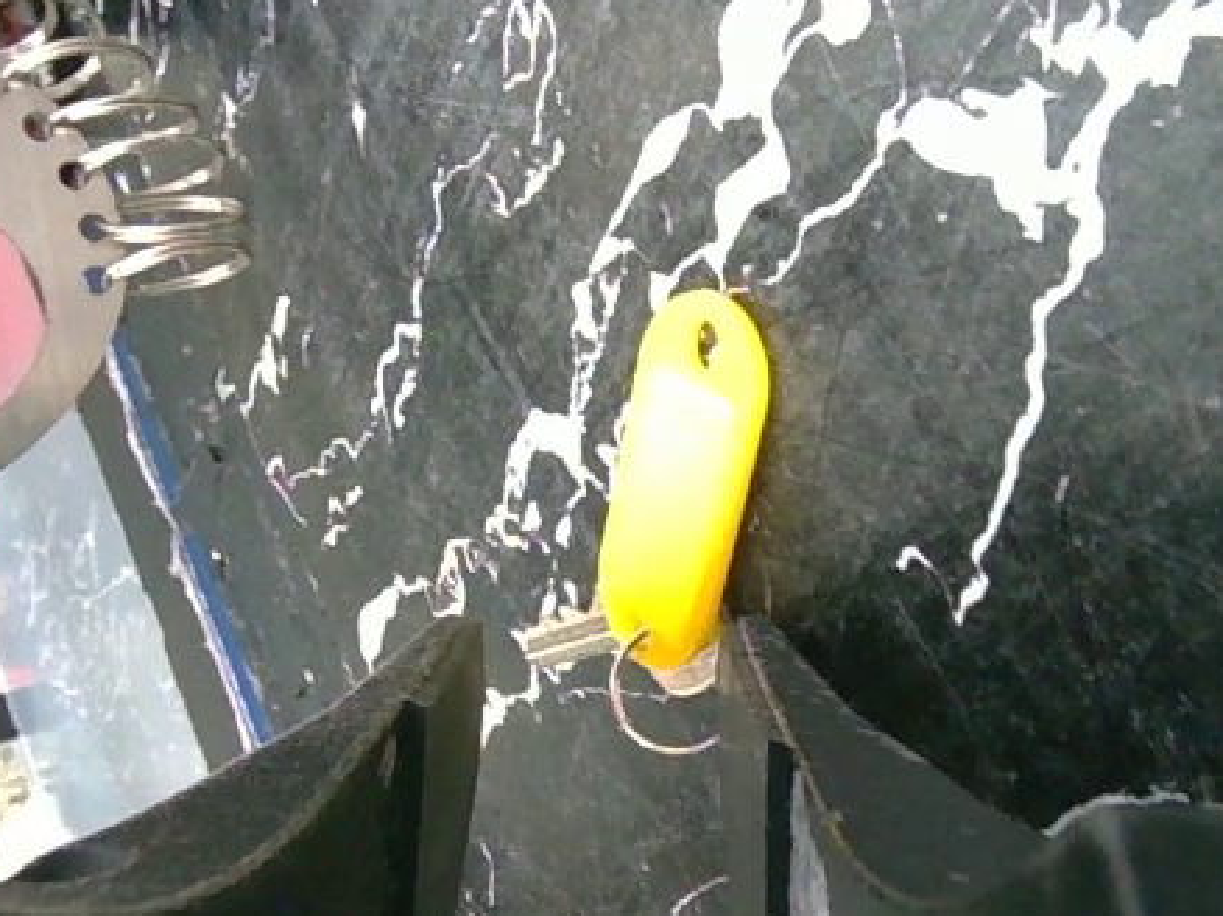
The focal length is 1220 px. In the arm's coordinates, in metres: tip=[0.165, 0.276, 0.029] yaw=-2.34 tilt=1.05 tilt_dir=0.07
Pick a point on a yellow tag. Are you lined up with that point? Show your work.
Yellow tag: at (702, 375)
Where the gripper would land if it went straight down: (645, 627)
Gap right in the picture ≈ 0.006 m
Gap up in the picture ≈ 0.032 m
Picture right, in the arm's axes = (cos(yaw), sin(yaw)) = (cos(-2.34), sin(-2.34)) = (-0.696, -0.718)
Picture up, in the arm's axes = (-sin(yaw), cos(yaw)) = (0.718, -0.696)
Move = gap right · picture right + gap up · picture up = 0.006 · (-0.696, -0.718) + 0.032 · (0.718, -0.696) = (0.019, -0.027) m
New position = tip + move = (0.165, 0.276) + (0.019, -0.027) = (0.184, 0.249) m
Distance to move = √(0.019² + (-0.027)²) = 0.033 m
Lined up (within 0.02 m)? 0.033 ≥ 0.02, so no
